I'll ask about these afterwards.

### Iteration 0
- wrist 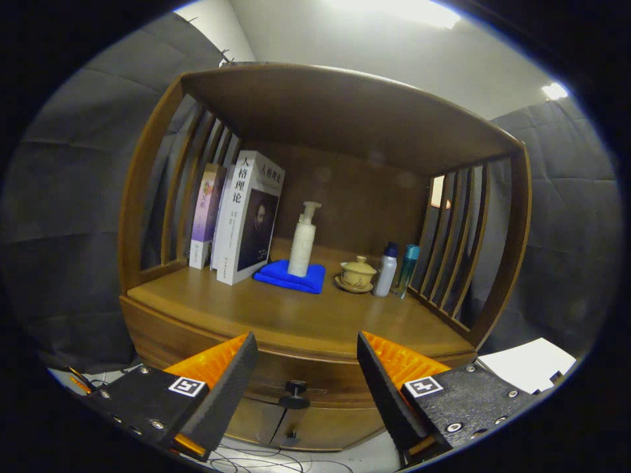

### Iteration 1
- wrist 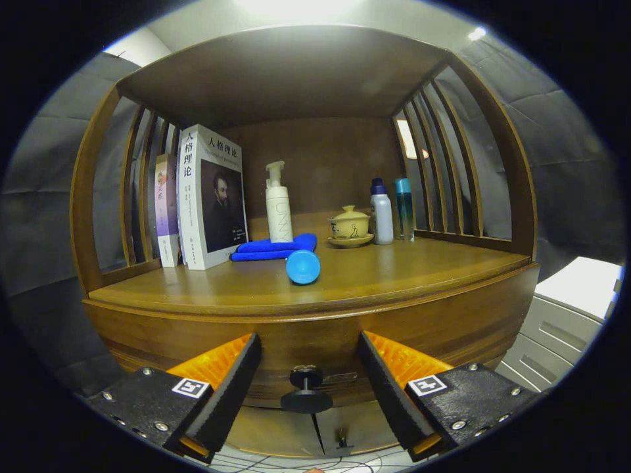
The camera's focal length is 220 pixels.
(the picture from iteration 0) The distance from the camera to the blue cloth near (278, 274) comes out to 42 cm.
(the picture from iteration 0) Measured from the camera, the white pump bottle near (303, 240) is 45 cm away.
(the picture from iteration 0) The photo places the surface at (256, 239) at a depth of 43 cm.
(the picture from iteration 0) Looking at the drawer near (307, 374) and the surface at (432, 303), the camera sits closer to the drawer near (307, 374).
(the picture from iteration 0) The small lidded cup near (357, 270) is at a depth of 43 cm.
